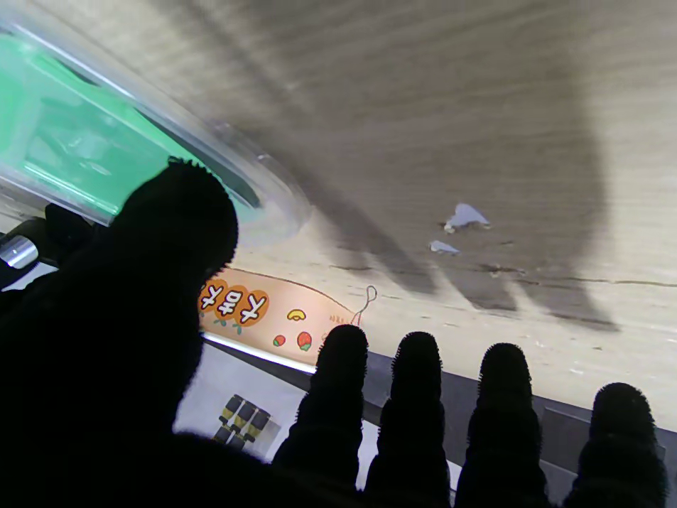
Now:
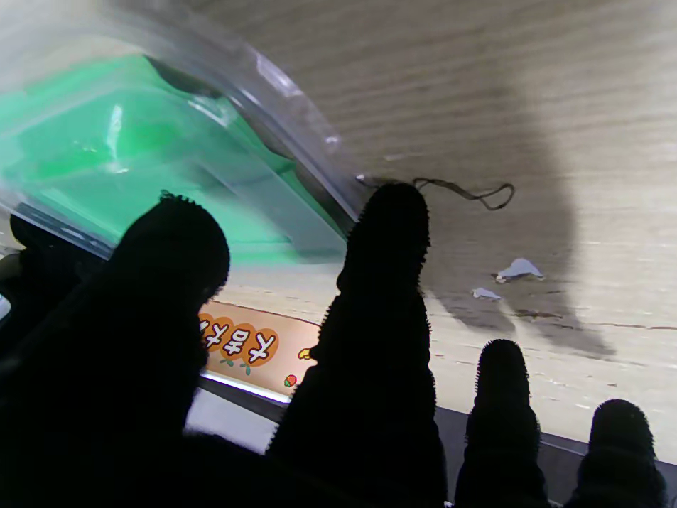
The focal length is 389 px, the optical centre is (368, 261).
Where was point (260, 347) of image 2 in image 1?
[251, 308]
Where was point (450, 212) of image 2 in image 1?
[371, 150]
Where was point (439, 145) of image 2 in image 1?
[335, 67]
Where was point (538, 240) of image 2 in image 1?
[472, 181]
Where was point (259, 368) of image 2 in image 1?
[250, 328]
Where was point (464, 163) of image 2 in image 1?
[368, 88]
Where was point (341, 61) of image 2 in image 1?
out of view
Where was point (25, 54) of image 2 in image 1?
out of view
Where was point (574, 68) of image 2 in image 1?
out of view
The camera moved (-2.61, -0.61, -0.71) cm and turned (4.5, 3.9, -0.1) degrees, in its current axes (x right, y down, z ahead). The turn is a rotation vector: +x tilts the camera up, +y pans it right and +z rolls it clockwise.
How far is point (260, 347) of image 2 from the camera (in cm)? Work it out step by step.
Same point in image 1: (251, 308)
Lens distortion: small
Without the rotation = (251, 308) rotated by (-4.5, -3.9, 0.1) degrees = (220, 341)
Parallax in x = 220 - 260 = -40 px
Pixels from centre = 220 - 368 = -148 px
Depth = (focal length · move right - pixels from centre · move ahead) / parallax = (389 · (-2.61) - (-148) · (-0.71)) / (-40) = (-1015.29 - 105.08) / (-40) = -1120.37 / (-40) = 28.0 cm
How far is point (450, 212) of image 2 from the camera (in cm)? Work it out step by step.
Same point in image 1: (371, 150)
Lens distortion: small
Without the rotation = (371, 150) rotated by (-4.5, -3.9, 0.1) degrees = (345, 182)
Parallax in x = 345 - 450 = -105 px
Pixels from centre = 345 - 368 = -23 px
Depth = (focal length · move right - pixels from centre · move ahead) / parallax = (389 · (-2.61) - (-23) · (-0.71)) / (-105) = (-1015.29 - 16.33) / (-105) = -1031.62 / (-105) = 9.8 cm
